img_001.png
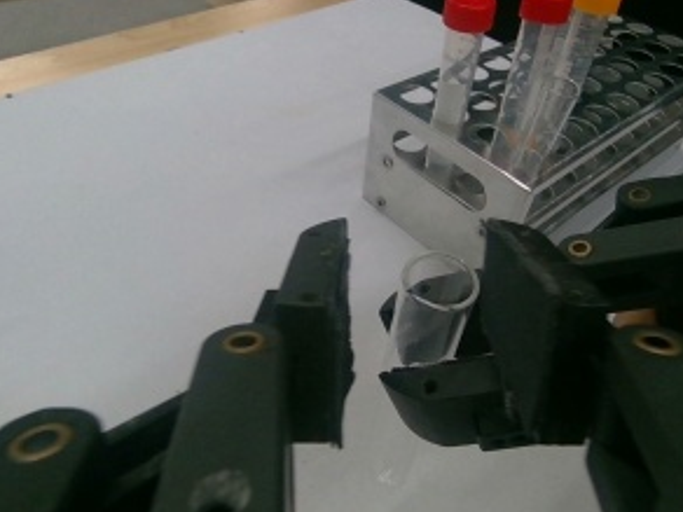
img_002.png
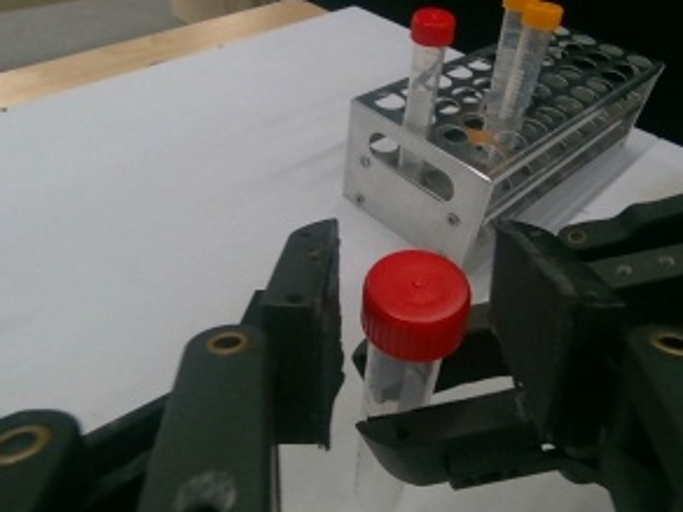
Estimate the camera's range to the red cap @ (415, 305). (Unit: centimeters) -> The red cap @ (415, 305) sits about 9.9 centimetres away.
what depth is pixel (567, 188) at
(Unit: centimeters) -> Maybe 36.8 centimetres.
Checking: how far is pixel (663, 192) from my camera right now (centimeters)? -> I'd say 37.9 centimetres.
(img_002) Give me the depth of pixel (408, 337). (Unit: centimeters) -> Roughly 9.8 centimetres from the viewpoint.
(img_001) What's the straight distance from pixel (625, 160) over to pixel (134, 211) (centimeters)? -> Roughly 29.1 centimetres in a straight line.
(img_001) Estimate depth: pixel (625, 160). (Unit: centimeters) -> That's 29.3 centimetres.
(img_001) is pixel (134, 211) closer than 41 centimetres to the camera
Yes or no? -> Yes.
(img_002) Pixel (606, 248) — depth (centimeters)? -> 13.1 centimetres from the camera.
